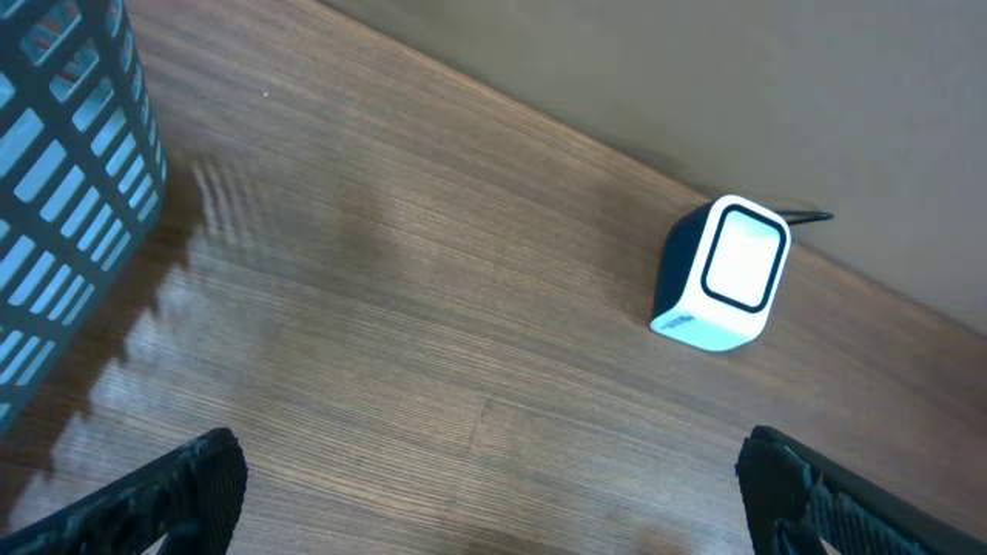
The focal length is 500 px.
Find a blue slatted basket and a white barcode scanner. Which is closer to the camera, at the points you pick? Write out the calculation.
Blue slatted basket: pixel (84, 170), depth: about 23.0 cm
White barcode scanner: pixel (728, 244), depth: about 42.6 cm
Compare the depths: 23.0 < 42.6
Answer: blue slatted basket
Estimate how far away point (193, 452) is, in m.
0.081
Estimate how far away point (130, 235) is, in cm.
31.0
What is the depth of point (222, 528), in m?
0.089
